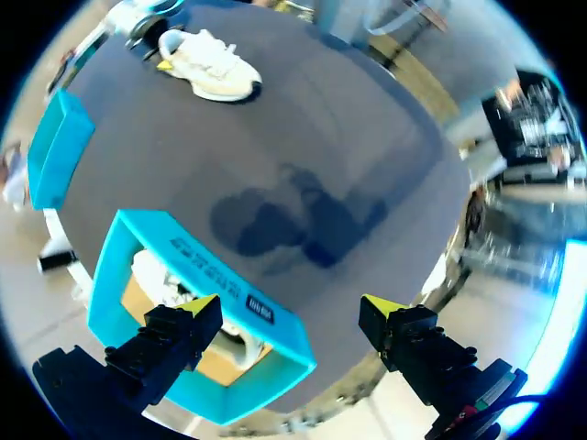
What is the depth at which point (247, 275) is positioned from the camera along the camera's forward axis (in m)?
0.358

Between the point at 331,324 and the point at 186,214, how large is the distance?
1.257 ft

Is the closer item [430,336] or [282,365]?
[430,336]

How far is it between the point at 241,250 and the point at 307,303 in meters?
0.172

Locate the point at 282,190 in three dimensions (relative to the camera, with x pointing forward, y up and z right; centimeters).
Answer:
(35.8, 6.3, -1.7)

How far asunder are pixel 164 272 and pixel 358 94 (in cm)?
54.7

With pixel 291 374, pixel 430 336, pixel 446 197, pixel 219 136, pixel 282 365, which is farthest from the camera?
pixel 446 197

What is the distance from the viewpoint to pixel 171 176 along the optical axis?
33.0cm

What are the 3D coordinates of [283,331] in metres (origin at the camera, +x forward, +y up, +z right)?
(0.278, -0.172, -0.013)

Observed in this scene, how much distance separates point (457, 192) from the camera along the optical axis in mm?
418

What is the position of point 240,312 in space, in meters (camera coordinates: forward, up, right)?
(0.244, -0.122, -0.071)

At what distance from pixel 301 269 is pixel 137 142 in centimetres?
47.2

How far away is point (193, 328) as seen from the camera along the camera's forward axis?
6.8 cm

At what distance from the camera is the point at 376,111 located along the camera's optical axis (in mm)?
374

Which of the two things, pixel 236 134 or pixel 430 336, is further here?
pixel 236 134

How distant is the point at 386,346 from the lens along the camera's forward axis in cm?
6.9

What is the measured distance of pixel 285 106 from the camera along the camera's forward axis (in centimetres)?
35.0

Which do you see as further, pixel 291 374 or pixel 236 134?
pixel 236 134

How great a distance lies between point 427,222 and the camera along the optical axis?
15.95 inches

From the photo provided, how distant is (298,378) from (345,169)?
1.282 ft

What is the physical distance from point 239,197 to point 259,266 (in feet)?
0.441

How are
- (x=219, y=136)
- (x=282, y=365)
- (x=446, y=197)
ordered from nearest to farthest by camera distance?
(x=282, y=365), (x=219, y=136), (x=446, y=197)

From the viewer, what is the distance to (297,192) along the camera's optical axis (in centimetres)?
36.2
